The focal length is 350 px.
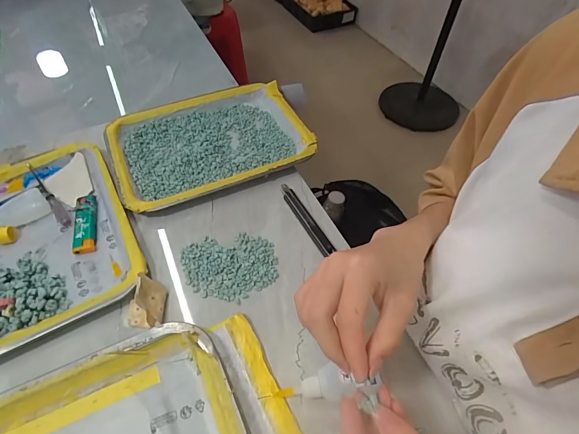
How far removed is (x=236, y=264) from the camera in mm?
383

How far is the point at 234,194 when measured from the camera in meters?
0.453

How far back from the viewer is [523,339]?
0.213 m

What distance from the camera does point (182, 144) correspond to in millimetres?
509

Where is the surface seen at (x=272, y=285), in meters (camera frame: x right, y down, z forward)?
(-0.019, 0.073, 0.373)

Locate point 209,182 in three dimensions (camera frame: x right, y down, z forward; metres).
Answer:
(-0.107, -0.045, 0.453)

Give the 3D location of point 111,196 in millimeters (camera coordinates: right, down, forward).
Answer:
(-228, -26, 432)

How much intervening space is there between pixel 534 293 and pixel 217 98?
495 millimetres

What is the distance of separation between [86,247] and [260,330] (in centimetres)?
22.1

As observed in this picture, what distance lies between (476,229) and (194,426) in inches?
10.69

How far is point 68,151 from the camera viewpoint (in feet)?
1.571

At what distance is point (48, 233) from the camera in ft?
1.343

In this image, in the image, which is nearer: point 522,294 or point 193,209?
point 522,294

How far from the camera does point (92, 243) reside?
1.280 feet

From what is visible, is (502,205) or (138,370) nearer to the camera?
(502,205)

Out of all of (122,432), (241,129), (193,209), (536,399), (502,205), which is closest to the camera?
(536,399)

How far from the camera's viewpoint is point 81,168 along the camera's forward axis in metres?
0.462

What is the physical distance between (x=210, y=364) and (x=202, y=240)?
14.9 centimetres

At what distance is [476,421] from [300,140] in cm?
37.3

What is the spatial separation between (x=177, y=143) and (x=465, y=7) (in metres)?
1.808

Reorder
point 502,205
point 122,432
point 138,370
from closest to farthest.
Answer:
point 502,205, point 122,432, point 138,370

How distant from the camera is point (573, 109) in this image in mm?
214

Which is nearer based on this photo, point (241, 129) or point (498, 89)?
point (498, 89)
